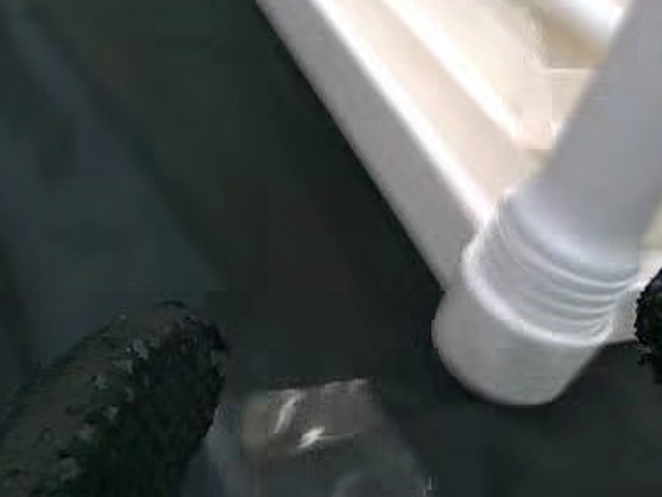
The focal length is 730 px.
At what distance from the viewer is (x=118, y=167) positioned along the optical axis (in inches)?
11.46

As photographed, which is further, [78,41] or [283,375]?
[78,41]

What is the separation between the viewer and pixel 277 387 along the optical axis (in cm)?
23.0

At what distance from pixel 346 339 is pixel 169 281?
64 millimetres

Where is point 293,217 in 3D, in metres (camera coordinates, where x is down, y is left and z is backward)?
(-0.013, 0.015, -0.297)

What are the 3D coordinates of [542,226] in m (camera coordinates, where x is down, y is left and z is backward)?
(-0.007, -0.065, -0.220)

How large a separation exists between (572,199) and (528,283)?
30 millimetres

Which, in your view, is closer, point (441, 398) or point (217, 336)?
point (217, 336)

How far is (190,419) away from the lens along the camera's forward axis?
3.52 inches

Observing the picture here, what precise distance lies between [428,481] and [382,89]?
0.564 ft

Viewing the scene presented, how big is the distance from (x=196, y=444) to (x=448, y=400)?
0.166 metres

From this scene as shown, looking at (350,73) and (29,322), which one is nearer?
(29,322)

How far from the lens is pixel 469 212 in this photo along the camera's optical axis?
0.874ft

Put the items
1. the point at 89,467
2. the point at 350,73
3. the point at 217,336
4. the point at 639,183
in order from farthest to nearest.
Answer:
the point at 350,73 > the point at 639,183 > the point at 217,336 > the point at 89,467

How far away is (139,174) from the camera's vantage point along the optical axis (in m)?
0.291

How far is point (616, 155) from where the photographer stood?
0.201m

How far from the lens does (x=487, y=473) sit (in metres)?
0.226

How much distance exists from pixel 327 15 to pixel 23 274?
0.197m

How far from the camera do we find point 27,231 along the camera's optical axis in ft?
0.826

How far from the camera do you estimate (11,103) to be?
0.994 feet

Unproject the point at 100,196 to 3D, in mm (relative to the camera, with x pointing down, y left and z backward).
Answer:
(-19, 85, -275)

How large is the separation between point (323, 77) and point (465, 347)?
175 mm

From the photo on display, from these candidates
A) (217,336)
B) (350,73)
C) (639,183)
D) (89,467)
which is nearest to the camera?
(89,467)
